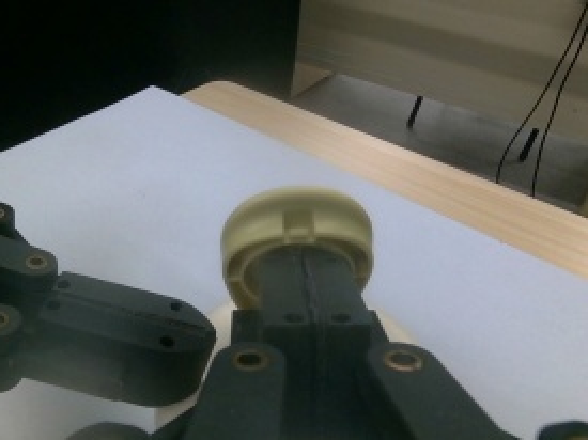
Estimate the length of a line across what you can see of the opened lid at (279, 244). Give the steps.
Real size ≈ 4.7 cm
Edge pixels: (223, 255), (371, 228)
Apparent size = √((371 - 223)² + (255 - 228)²) = 150 px
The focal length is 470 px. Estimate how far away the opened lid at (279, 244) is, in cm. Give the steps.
Depth = focal length · real size / apparent size = 470 · 4.7 / 150 = 14.7 cm
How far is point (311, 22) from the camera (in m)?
1.49
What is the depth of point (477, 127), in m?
1.70
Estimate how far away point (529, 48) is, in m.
1.15
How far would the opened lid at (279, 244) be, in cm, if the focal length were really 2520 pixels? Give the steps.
Depth = focal length · real size / apparent size = 2520 · 4.7 / 150 = 79.0 cm
